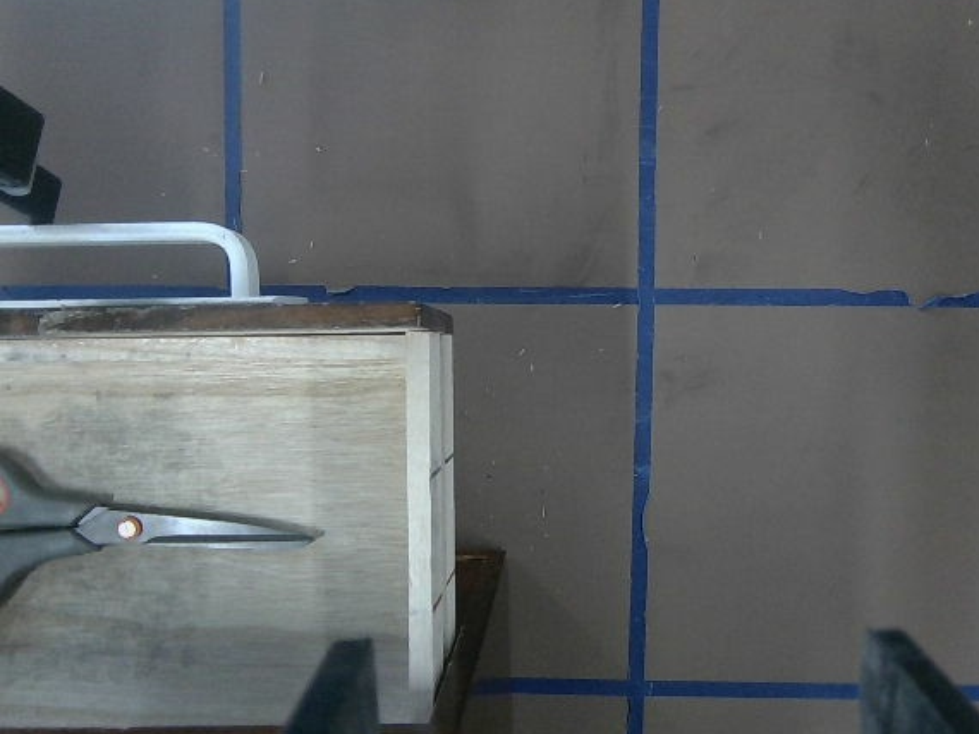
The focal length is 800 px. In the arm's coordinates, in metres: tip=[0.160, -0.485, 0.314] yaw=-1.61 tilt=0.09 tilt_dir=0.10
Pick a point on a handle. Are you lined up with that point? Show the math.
Handle: at (24, 550)
Spot straight below the gripper: (586, 455)
Offset right in the image ≈ -0.236 m
Offset up in the image ≈ -0.015 m
Image right, in the arm's axes = (cos(yaw), sin(yaw)) = (cos(-1.61), sin(-1.61)) = (-0.039, -0.999)
Image up, in the arm's axes = (-sin(yaw), cos(yaw)) = (0.999, -0.039)
Move = offset right * image right + offset up * image up = -0.236 * (-0.039, -0.999) + (-0.015) * (0.999, -0.039) = (-0.006, 0.236) m
Goal = tip + move = (0.160, -0.485) + (-0.006, 0.236) = (0.154, -0.249) m
Length of the move = sqrt((-0.006)^2 + 0.236^2) = 0.236 m
Lined up (within 0.02 m)? 0.236 >= 0.02, so no
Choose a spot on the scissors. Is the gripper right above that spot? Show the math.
Scissors: at (47, 521)
Spot straight below the gripper: (586, 455)
Offset right in the image ≈ -0.231 m
Offset up in the image ≈ -0.005 m
Image right, in the arm's axes = (cos(yaw), sin(yaw)) = (cos(-1.61), sin(-1.61)) = (-0.039, -0.999)
Image up, in the arm's axes = (-sin(yaw), cos(yaw)) = (0.999, -0.039)
Move = offset right * image right + offset up * image up = -0.231 * (-0.039, -0.999) + (-0.005) * (0.999, -0.039) = (0.004, 0.231) m
Goal = tip + move = (0.160, -0.485) + (0.004, 0.231) = (0.164, -0.254) m
Length of the move = sqrt(0.004^2 + 0.231^2) = 0.231 m
Lined up (within 0.02 m)? 0.231 >= 0.02, so no
